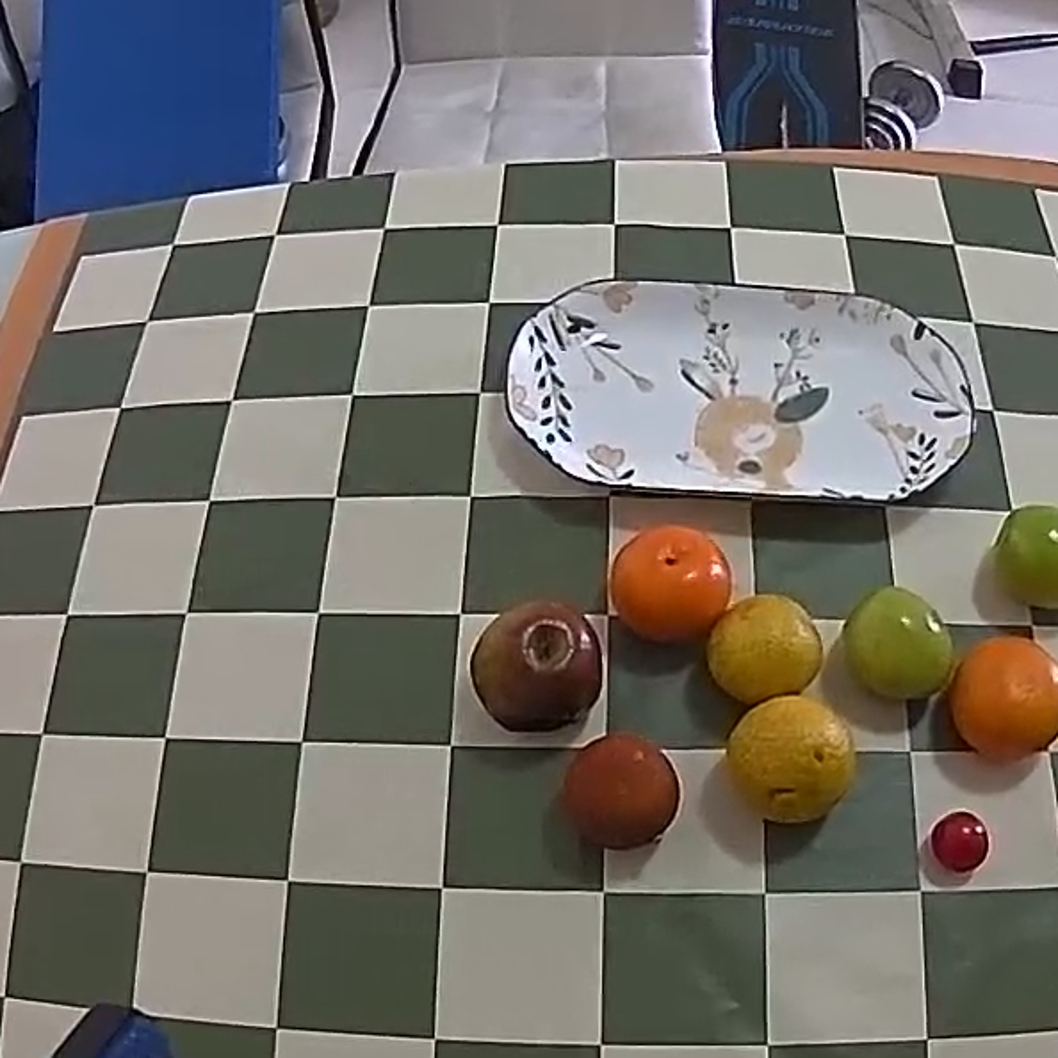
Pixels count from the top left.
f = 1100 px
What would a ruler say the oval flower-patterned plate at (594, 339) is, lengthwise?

Measured along its longest side, the oval flower-patterned plate at (594, 339) is about 0.287 m.

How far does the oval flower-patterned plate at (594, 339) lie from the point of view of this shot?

The depth of the oval flower-patterned plate at (594, 339) is 0.646 m.

